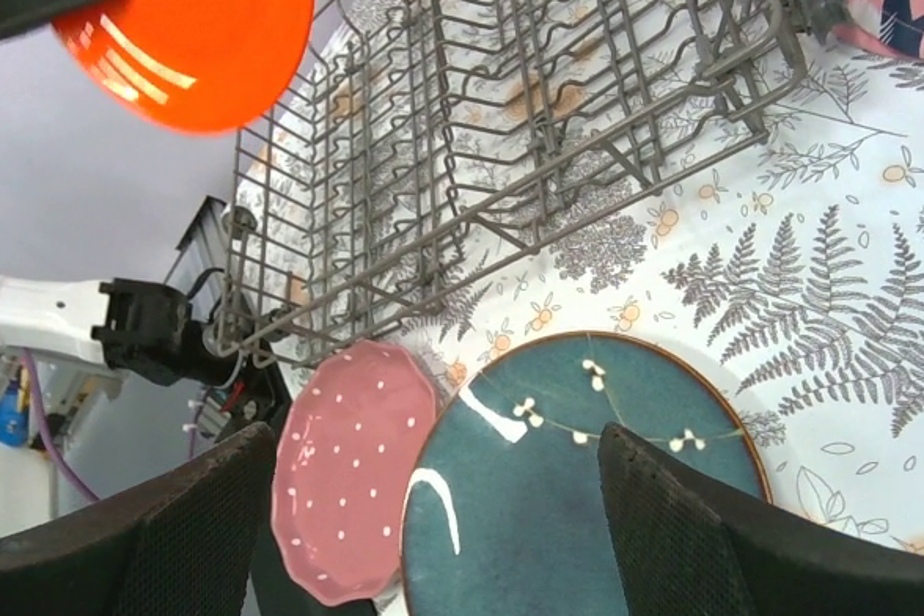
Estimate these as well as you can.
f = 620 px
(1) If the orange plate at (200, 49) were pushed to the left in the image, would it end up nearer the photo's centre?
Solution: No.
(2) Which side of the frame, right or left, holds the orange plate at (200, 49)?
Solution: Left.
